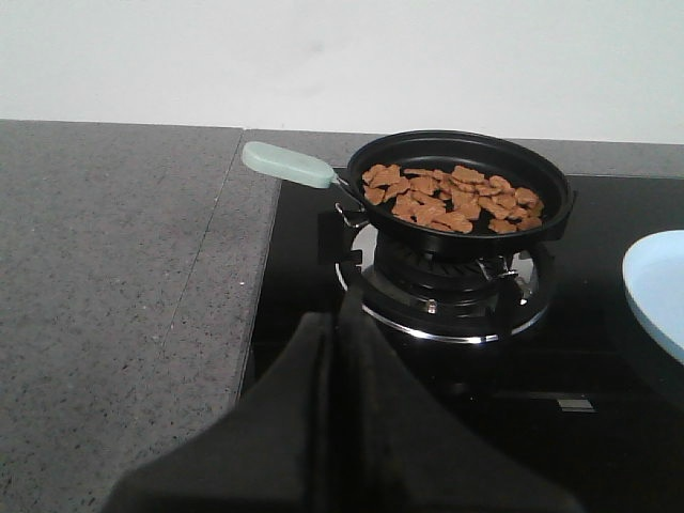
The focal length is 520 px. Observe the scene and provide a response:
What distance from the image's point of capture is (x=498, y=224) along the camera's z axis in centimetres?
37.8

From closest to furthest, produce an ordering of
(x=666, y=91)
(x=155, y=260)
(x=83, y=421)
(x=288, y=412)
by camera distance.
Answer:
(x=288, y=412)
(x=83, y=421)
(x=155, y=260)
(x=666, y=91)

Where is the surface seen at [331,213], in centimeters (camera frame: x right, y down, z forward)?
(-0.8, -1.5, 38.9)

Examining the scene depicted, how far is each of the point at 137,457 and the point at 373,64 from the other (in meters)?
0.478

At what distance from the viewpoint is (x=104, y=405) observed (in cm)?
32.5

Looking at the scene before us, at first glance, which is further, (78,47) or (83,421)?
(78,47)

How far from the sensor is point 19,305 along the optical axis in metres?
0.393

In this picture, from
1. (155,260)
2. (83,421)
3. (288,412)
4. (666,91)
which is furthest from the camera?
(666,91)

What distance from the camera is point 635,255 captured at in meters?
0.432

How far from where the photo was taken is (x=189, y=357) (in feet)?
1.175

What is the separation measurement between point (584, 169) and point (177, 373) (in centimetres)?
49.6

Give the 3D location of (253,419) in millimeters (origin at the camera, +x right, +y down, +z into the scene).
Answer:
(-13, 26, 74)

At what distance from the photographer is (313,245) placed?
18.23 inches

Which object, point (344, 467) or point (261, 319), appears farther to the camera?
point (261, 319)

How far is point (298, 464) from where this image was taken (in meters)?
0.061

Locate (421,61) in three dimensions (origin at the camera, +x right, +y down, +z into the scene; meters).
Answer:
(0.092, -0.200, 0.614)

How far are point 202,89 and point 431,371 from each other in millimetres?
449

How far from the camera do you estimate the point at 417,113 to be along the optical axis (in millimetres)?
652

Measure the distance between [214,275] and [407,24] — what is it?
1.178 feet

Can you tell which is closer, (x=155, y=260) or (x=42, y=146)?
(x=155, y=260)

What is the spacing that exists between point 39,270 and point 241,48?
327 millimetres

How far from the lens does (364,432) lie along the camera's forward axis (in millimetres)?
80

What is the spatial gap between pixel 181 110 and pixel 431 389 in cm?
47.4
